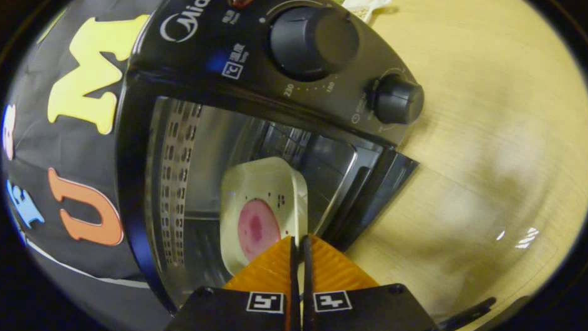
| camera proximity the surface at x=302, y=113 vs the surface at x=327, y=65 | The surface at x=327, y=65. |
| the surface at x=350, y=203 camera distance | 168 mm. |
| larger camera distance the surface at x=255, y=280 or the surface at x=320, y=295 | The surface at x=255, y=280. |
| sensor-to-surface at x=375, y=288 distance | 65 mm. |
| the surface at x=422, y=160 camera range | 153 mm. |
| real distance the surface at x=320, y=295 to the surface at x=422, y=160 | 151 mm. |
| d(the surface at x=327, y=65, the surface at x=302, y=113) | 33 mm. |
